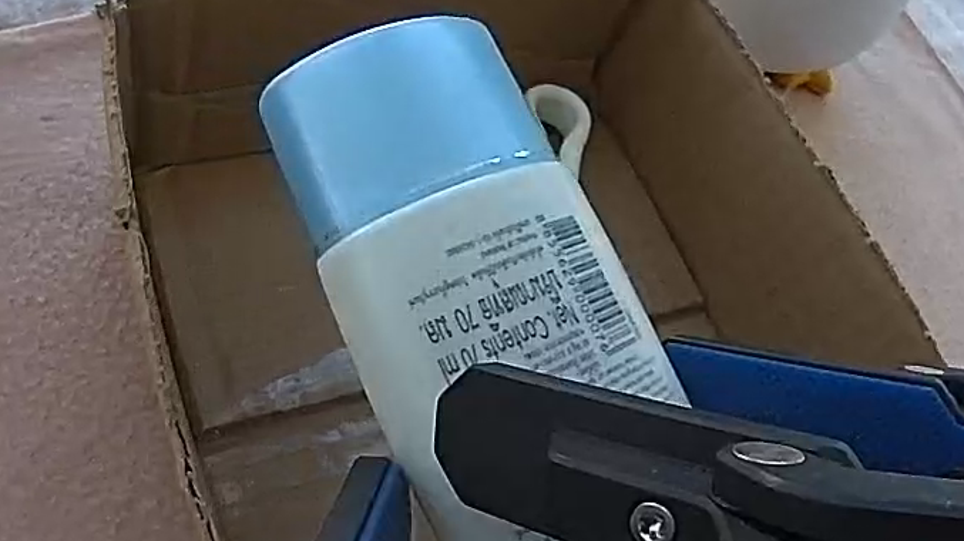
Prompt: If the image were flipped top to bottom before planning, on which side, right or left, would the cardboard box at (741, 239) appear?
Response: right

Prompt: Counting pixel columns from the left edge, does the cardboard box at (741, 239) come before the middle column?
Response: no

